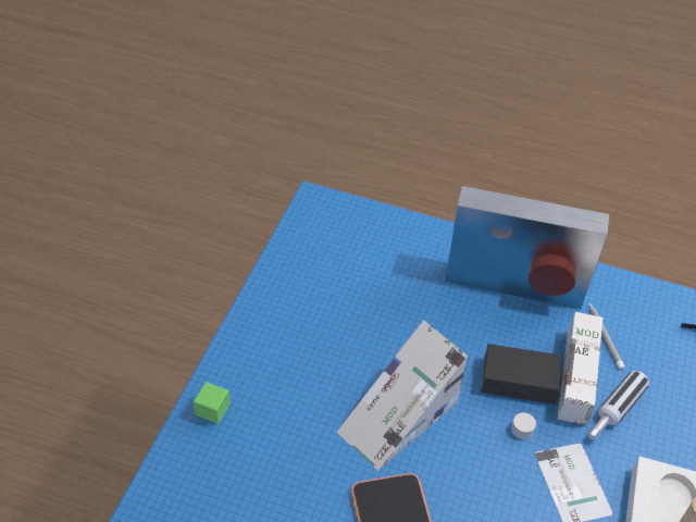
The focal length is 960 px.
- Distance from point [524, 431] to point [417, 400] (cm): 12.3 centimetres
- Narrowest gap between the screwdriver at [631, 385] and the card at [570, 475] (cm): 1.2 centimetres
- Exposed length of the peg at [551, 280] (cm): 1.7 centimetres
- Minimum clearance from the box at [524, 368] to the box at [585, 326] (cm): 0.4 centimetres
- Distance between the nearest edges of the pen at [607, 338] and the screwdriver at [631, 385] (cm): 1.4 centimetres
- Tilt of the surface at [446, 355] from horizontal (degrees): 35°
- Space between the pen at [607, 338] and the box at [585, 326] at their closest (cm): 0.9 centimetres
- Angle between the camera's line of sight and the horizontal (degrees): 49°
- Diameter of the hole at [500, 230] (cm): 2.6 centimetres
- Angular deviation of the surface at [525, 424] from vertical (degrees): 89°
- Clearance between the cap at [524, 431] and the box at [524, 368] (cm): 2.7 centimetres
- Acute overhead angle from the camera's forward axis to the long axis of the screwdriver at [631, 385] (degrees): 39°
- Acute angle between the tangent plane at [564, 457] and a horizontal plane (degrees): 0°
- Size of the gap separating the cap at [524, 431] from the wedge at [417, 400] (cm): 6.4 centimetres
